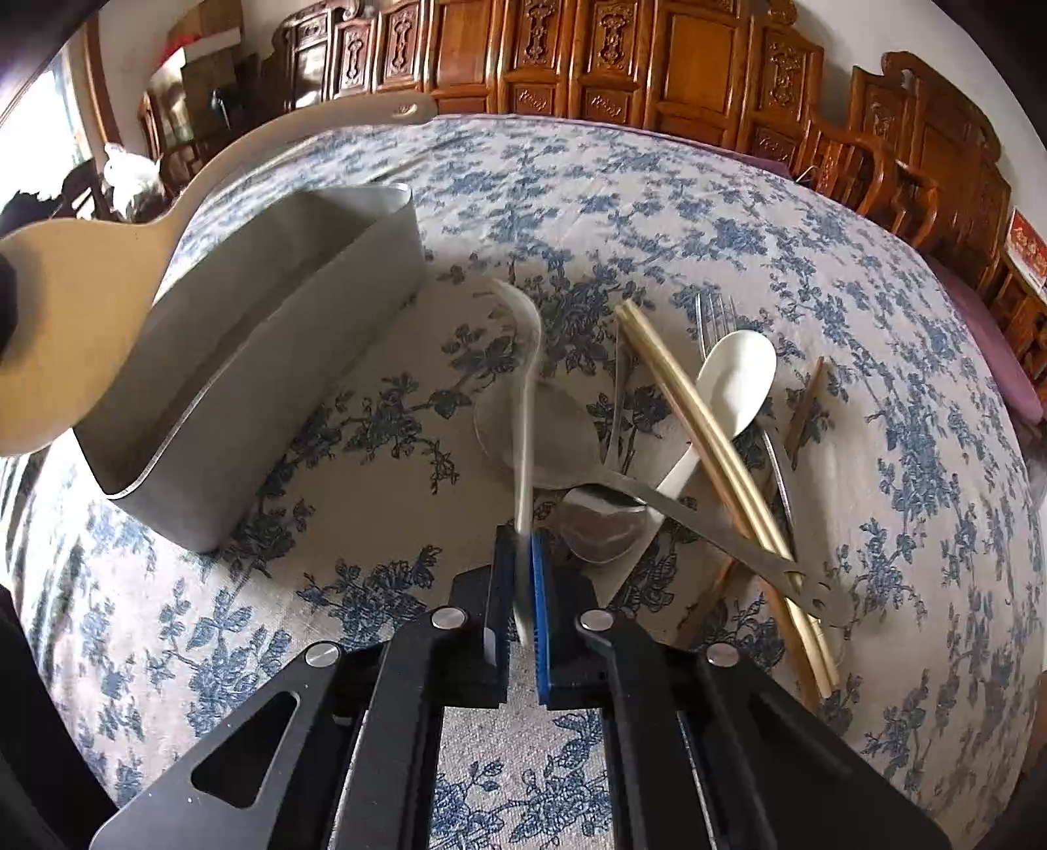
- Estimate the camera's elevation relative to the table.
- 13.3 cm
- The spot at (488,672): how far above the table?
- 5.3 cm
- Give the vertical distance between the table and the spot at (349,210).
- 3.8 cm
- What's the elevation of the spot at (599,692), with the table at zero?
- 5.3 cm
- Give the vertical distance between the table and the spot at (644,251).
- 0.0 cm
